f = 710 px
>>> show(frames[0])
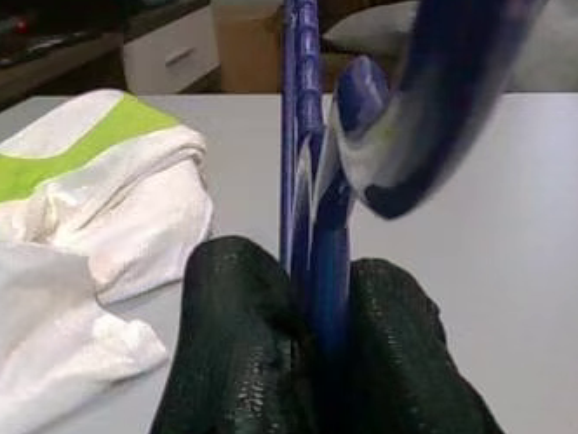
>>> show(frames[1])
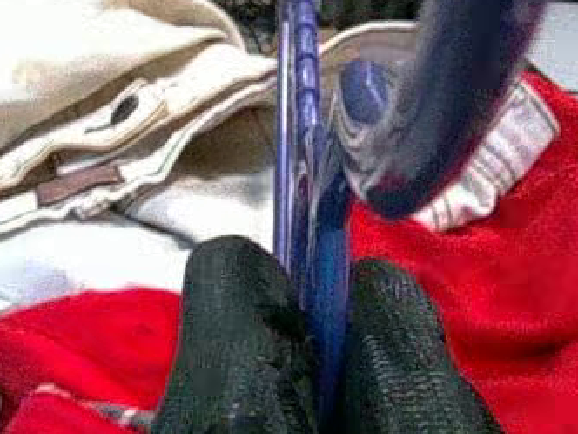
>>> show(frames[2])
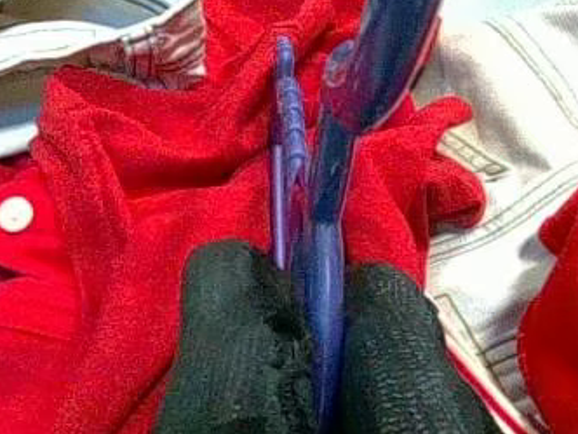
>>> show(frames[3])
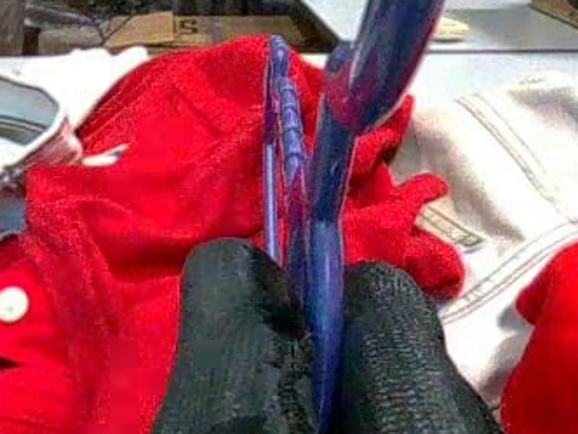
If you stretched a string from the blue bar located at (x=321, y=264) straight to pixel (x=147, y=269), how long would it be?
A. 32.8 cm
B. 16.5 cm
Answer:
B
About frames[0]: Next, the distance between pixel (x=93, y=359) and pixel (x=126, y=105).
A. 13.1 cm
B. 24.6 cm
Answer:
B
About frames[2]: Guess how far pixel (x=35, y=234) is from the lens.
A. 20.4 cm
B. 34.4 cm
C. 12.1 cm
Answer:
A
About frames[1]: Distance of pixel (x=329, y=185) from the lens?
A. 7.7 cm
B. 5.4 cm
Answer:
A
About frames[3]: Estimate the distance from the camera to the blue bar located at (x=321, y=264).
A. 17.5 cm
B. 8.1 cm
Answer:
B
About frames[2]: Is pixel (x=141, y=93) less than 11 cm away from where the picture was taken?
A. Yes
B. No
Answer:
B
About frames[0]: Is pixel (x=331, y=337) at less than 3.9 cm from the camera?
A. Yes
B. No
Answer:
B
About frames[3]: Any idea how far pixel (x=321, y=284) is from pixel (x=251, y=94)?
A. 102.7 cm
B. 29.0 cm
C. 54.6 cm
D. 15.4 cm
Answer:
B
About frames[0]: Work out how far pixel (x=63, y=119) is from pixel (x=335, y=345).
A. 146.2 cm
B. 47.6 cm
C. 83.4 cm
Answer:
B
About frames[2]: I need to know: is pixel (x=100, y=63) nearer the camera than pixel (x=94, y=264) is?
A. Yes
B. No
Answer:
B
